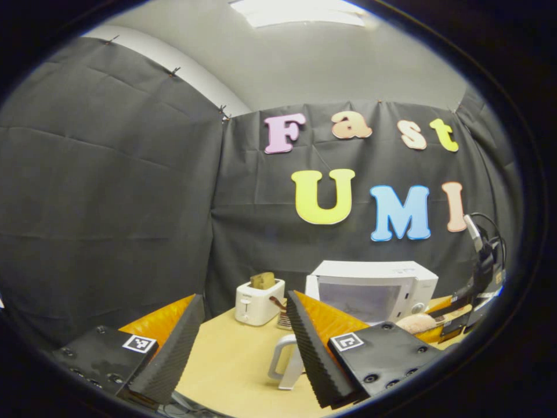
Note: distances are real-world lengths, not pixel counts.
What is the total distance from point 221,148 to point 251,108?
221.8 cm

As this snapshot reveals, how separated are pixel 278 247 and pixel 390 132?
106.6cm

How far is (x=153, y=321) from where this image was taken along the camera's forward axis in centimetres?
7.3

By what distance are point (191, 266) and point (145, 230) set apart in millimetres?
356

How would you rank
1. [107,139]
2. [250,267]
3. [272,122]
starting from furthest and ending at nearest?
1. [272,122]
2. [250,267]
3. [107,139]

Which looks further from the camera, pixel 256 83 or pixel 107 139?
pixel 256 83

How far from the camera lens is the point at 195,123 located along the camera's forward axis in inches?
40.33

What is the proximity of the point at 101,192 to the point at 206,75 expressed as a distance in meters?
2.579

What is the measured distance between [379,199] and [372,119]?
2.029ft

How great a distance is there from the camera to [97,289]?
0.387 metres

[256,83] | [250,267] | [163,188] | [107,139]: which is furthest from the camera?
[256,83]

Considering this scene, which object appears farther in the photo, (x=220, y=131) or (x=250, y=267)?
(x=220, y=131)

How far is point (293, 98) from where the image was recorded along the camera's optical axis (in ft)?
8.011

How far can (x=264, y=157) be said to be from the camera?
1145mm

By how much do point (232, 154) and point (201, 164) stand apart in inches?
10.32

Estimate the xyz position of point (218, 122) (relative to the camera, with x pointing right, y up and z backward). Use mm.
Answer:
(-440, 785, -1259)

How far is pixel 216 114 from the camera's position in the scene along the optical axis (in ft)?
4.088

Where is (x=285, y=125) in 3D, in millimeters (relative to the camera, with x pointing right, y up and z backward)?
(76, 676, -1205)

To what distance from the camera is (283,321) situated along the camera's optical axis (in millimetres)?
564

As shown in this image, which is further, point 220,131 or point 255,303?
point 220,131

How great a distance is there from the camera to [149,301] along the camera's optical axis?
0.601m

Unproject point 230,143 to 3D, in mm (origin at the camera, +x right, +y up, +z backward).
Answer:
(-333, 553, -1250)

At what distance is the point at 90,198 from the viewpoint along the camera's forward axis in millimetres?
431
